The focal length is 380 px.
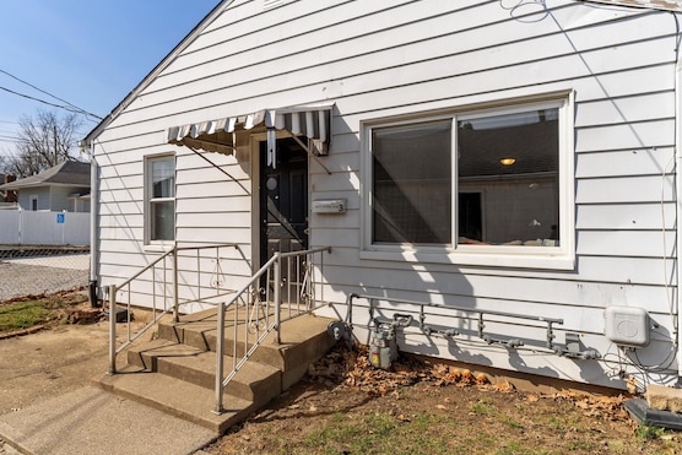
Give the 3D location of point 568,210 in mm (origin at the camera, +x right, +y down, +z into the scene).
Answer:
(1904, -147, 3323)

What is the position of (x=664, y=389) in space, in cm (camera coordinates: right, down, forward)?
(236, 118, 297)

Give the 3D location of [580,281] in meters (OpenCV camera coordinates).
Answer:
(1.97, 0.44, 3.28)

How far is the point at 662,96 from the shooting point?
301 cm

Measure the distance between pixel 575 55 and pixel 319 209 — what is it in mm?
2728

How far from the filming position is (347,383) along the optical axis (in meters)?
3.58

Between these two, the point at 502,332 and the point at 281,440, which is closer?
the point at 281,440

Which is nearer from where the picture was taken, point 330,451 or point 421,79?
point 330,451

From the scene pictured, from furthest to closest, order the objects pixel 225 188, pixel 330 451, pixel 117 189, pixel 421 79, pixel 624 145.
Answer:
pixel 117 189 > pixel 225 188 > pixel 421 79 > pixel 624 145 > pixel 330 451

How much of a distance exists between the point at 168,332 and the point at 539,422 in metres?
3.55

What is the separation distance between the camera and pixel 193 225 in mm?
5450

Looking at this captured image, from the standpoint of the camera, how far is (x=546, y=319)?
3327mm

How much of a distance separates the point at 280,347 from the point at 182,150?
3537mm

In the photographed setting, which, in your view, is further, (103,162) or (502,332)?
(103,162)

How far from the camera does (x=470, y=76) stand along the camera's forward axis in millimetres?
3634

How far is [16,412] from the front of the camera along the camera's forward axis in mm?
2979

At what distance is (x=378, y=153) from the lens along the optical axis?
13.5 ft

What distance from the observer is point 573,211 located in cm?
328

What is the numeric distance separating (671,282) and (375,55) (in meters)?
3.25

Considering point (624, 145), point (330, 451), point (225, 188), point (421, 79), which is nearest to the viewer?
point (330, 451)

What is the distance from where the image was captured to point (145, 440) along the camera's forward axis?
2604 millimetres

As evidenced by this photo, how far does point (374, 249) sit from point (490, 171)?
1.37 m

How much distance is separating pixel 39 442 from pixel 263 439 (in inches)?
60.6
